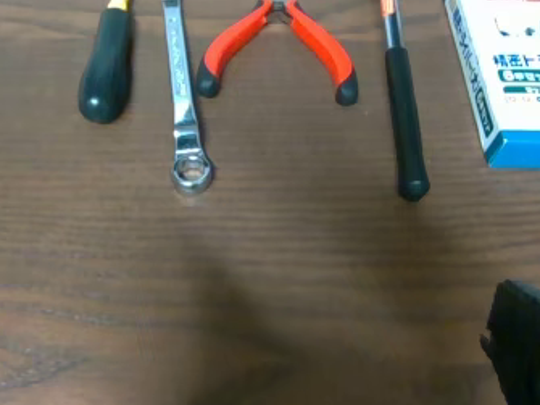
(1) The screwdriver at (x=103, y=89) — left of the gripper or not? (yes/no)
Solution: Yes
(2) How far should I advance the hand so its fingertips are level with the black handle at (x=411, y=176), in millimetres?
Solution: 138 mm
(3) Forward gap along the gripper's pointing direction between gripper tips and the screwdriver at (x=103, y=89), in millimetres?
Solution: 174 mm
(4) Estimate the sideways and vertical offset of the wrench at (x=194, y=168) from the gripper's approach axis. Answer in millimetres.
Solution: Left by 20 mm; down by 47 mm
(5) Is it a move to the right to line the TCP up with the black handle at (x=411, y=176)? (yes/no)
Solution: Yes
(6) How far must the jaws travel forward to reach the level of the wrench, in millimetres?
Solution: 147 mm
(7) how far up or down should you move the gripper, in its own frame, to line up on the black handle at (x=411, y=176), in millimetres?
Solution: Down by 46 mm
